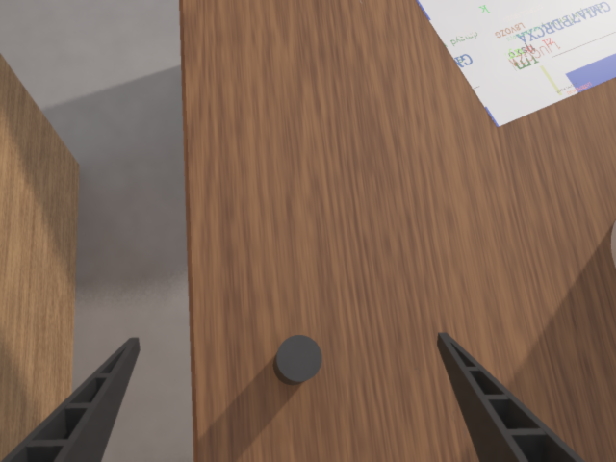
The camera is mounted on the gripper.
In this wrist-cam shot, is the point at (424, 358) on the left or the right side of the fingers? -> right
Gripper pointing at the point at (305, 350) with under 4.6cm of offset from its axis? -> yes
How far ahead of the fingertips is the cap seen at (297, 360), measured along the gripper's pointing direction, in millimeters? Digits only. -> 19
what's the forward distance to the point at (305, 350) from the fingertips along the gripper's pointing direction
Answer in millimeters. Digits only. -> 21
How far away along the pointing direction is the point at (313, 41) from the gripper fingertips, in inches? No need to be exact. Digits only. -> 6
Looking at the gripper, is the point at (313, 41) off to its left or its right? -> right
